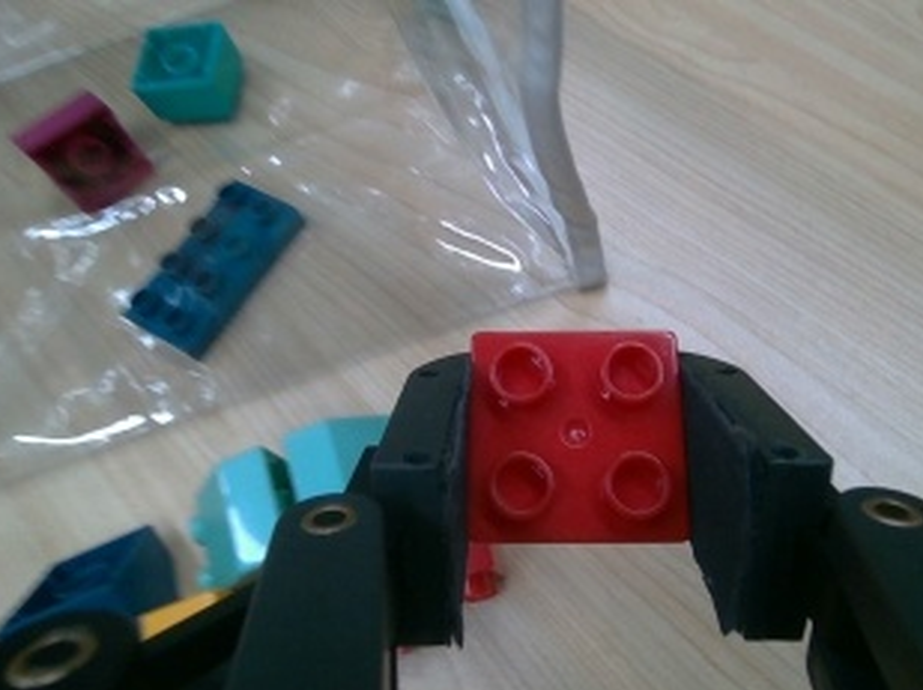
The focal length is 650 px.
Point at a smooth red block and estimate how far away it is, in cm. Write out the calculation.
Location: (575, 410)
Opposite edges: (577, 333), (577, 542)
Apparent size = 542 - 333 = 209 px
Actual size ≈ 3.2 cm
Depth = focal length × actual size / apparent size = 650 × 3.2 / 209 = 10.0 cm
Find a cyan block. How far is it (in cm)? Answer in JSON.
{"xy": [243, 494], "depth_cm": 17.1}
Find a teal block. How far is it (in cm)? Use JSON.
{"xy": [186, 79], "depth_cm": 25.0}
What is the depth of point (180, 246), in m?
0.229
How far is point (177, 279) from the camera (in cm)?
22.4
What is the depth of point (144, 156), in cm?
25.5
